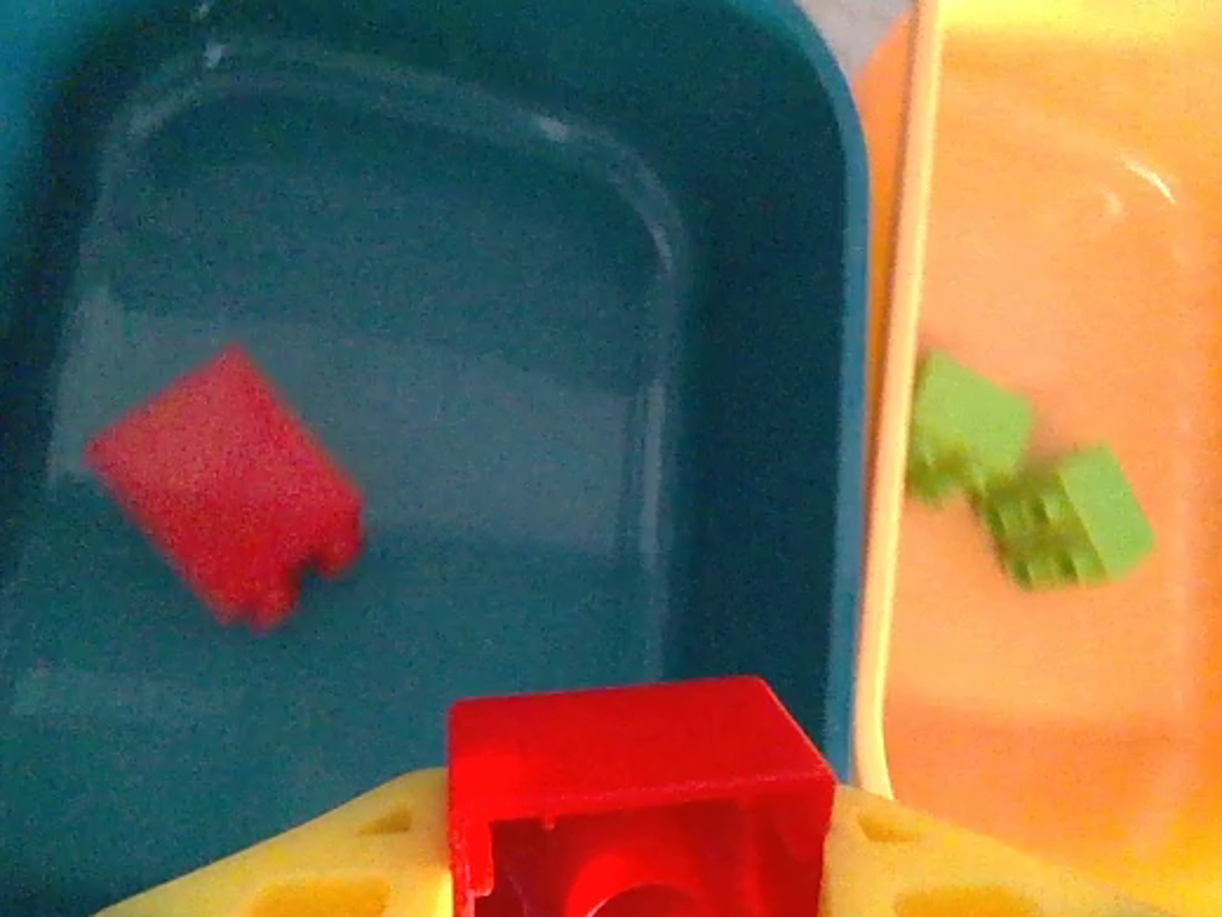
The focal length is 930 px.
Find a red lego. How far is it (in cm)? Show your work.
Location: (623, 758)
Edges: (452, 865), (823, 865)
Span in pixels = 823 - 452 = 371 px
Real span ≈ 2.9 cm
Depth = focal length · real span / span in pixels = 930 · 2.9 / 371 = 7.3 cm
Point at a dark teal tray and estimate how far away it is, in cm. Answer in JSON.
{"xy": [435, 233], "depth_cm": 21.8}
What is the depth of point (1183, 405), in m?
0.29
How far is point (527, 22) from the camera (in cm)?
20.1
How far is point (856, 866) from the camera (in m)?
0.07
